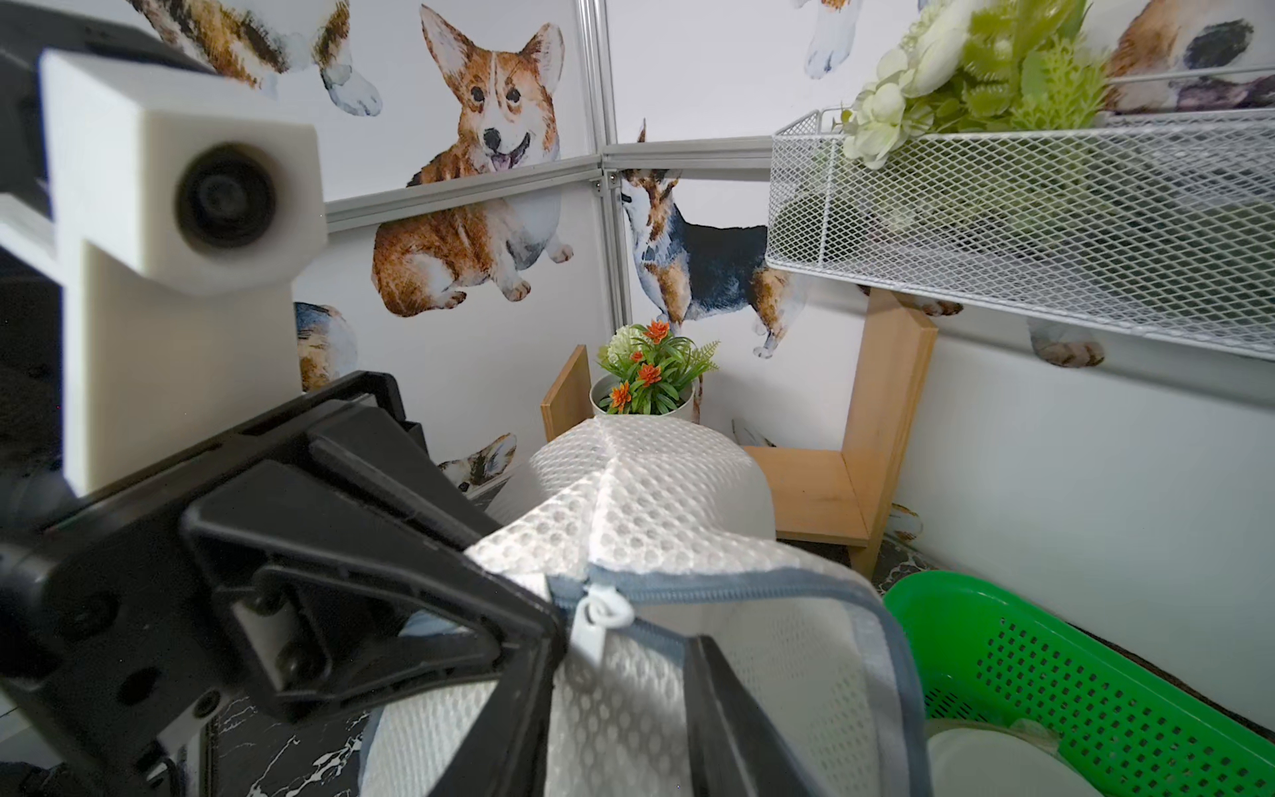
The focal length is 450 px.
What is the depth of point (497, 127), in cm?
62.5
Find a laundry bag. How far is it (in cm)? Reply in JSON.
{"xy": [635, 513], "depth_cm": 10.1}
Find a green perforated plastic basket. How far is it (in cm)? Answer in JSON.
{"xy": [1007, 665], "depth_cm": 39.2}
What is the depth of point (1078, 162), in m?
0.26
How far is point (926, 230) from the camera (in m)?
0.33
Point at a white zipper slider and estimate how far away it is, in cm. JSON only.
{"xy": [604, 610], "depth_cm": 9.0}
